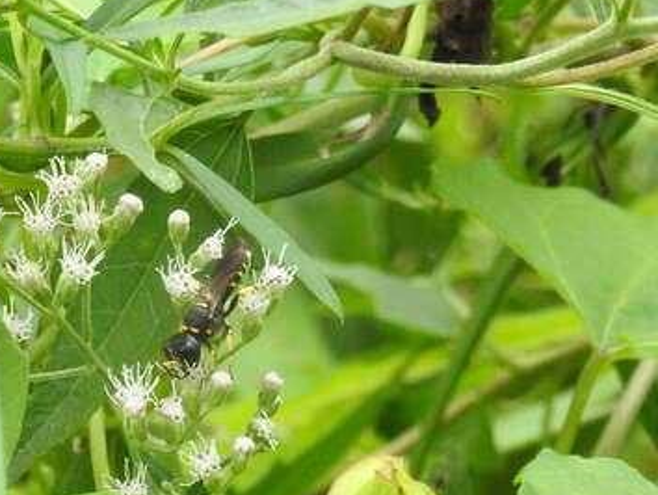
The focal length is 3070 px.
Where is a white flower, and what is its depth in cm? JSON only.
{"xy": [132, 389], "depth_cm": 37.6}
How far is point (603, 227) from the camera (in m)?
0.495
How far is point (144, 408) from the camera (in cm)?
37.4
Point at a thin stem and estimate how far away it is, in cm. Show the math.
Location: (471, 69)
Endpoints: (337, 58), (619, 36)
Span in the image = √((619 − 337)² + (58 − 36)²) = 283 px
Actual span ≈ 3.5 cm
Distance = focal length × actual span ÷ span in the image = 3070 × 3.5 ÷ 283 = 38.0 cm
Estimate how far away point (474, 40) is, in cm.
47.3
